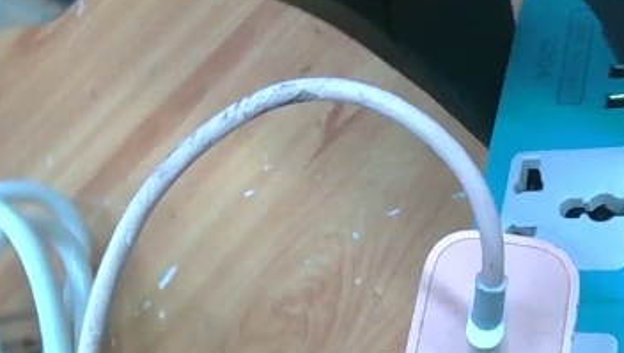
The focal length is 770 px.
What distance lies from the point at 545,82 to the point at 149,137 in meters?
0.158

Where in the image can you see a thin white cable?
[256,105]

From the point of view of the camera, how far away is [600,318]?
15.9 cm

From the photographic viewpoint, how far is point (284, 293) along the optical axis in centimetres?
24.3

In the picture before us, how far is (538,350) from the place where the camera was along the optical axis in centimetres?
12.0

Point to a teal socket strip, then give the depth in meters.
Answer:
(578, 213), 0.179 meters

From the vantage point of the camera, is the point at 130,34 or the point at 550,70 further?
the point at 130,34

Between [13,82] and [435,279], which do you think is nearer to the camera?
[435,279]

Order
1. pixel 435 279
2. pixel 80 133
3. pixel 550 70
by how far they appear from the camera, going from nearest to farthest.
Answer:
pixel 435 279, pixel 550 70, pixel 80 133

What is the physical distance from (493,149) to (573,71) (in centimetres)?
3.0

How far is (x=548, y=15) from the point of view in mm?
216

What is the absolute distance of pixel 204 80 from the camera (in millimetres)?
310

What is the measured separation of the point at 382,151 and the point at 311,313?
59mm

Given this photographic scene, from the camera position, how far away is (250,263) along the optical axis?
255 mm

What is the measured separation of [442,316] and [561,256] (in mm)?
23

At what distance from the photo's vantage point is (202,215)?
10.78 inches

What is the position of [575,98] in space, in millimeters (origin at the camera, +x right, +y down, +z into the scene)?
(68, -21, 195)

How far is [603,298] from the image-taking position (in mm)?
161

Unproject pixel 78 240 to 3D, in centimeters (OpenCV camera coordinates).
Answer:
(-7.3, 2.2, 27.1)
